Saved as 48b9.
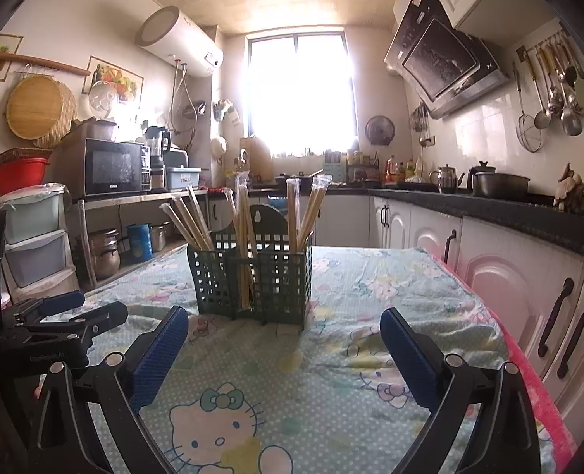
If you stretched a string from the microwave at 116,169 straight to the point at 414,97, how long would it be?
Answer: The Euclidean distance from the microwave at 116,169 to the point at 414,97 measures 7.9 feet.
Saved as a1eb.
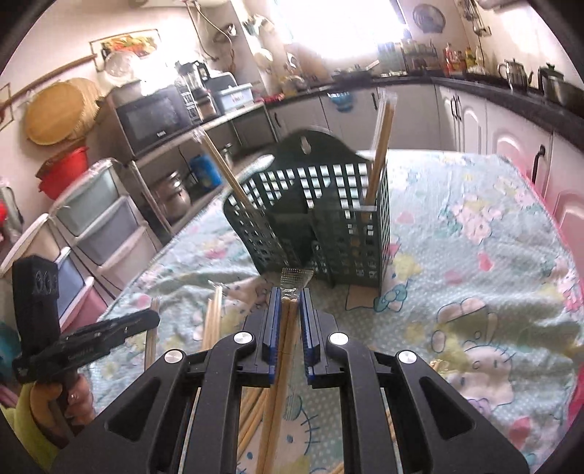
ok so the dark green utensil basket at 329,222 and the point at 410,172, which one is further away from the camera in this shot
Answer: Seen from the camera, of the dark green utensil basket at 329,222 and the point at 410,172 the further one is the point at 410,172.
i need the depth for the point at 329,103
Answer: The photo places the point at 329,103 at a depth of 4.4 feet.
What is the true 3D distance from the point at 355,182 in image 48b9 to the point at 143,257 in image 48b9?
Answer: The straight-line distance between the point at 355,182 in image 48b9 and the point at 143,257 in image 48b9 is 5.7 feet.
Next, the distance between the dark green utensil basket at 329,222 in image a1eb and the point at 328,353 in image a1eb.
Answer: The Euclidean distance from the dark green utensil basket at 329,222 in image a1eb to the point at 328,353 in image a1eb measures 0.5 feet.
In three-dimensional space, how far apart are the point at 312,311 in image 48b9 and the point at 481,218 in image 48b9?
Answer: The distance from the point at 312,311 in image 48b9 to the point at 481,218 in image 48b9 is 1.3 feet.
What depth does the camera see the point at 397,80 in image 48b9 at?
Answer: The camera is separated from the point at 397,80 in image 48b9 by 6.3 feet.
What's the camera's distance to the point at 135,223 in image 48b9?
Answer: Relative to the camera, the point at 135,223 in image 48b9 sits at a depth of 4.8 feet.
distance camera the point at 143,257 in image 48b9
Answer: The distance between the lens and the point at 143,257 in image 48b9 is 3.6 feet.
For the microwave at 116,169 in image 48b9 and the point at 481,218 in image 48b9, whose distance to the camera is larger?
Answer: Of the two, the microwave at 116,169 in image 48b9 and the point at 481,218 in image 48b9, the farther is the microwave at 116,169 in image 48b9.
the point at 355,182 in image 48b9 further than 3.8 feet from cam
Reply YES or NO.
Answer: YES.
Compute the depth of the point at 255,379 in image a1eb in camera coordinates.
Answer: The estimated depth of the point at 255,379 in image a1eb from the camera is 0.2 feet.
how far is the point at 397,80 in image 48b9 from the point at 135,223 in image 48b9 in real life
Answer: Straight-line distance, the point at 135,223 in image 48b9 to the point at 397,80 in image 48b9: 9.0 feet.
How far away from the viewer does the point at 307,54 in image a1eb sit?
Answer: The point at 307,54 in image a1eb sits 4.9 feet from the camera.
